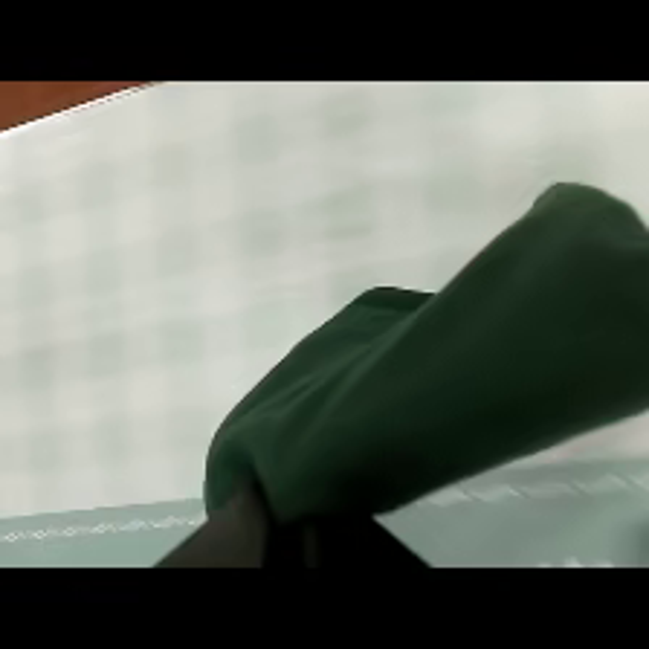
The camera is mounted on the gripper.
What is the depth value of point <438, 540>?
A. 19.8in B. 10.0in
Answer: A
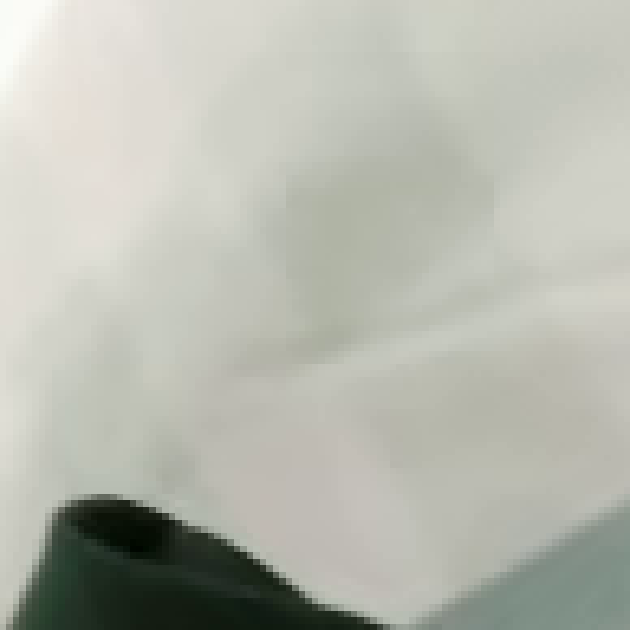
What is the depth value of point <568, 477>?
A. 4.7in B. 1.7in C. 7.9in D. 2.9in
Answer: C
